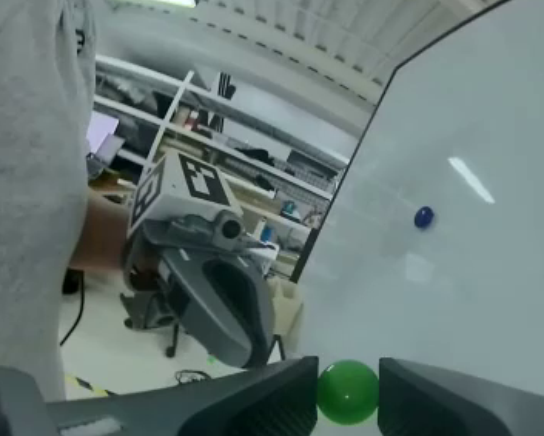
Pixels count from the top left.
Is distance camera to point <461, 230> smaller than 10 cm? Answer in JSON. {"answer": false}
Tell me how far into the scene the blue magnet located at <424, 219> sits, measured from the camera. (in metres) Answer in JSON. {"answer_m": 0.241}
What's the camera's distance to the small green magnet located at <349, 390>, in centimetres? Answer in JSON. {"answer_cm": 9.3}
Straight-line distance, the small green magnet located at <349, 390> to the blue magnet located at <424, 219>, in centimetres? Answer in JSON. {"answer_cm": 22.8}
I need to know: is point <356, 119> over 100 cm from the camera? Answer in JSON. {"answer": true}
